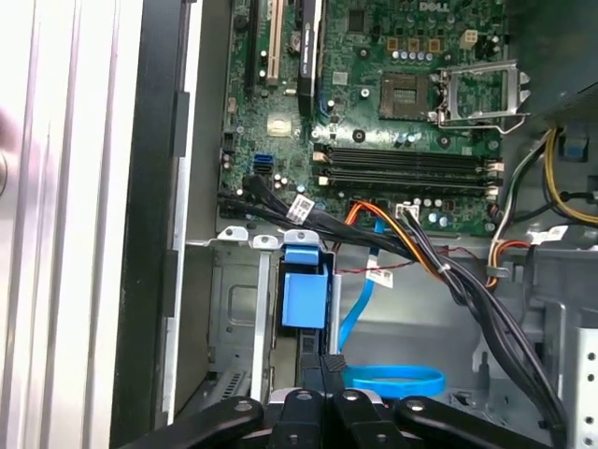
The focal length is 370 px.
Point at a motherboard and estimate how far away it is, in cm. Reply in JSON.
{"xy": [372, 100], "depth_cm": 32.8}
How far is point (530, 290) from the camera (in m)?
0.253
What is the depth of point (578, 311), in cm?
22.0
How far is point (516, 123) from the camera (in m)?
0.304
